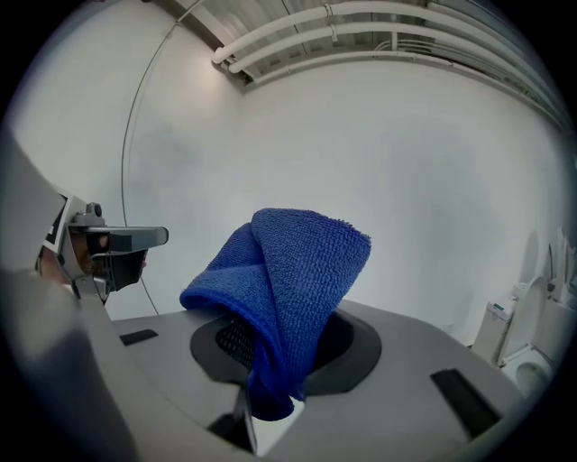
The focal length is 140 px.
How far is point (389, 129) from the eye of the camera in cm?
63.2

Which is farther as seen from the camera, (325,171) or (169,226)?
(325,171)

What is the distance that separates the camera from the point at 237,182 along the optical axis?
3.171 ft

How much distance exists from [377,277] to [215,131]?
56.72 inches

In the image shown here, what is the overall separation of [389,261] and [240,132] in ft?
4.81

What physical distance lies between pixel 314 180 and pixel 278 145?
15.17 inches

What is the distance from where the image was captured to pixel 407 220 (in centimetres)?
63.3

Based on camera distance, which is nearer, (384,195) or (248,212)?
(384,195)

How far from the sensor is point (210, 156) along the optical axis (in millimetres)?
772

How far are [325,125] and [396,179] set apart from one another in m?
0.56

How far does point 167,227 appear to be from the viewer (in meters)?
0.51

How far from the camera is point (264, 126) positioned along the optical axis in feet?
3.02

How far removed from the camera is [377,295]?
0.69 m

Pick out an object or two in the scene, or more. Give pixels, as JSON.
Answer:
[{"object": "folded blue cloth", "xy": [283, 292]}]

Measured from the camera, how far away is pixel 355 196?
0.73 metres

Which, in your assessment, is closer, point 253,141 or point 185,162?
point 185,162

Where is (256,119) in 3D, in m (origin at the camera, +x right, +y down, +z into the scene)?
(-0.279, -0.905, 0.946)

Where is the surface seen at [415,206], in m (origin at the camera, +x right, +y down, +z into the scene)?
(0.719, -0.124, 0.612)
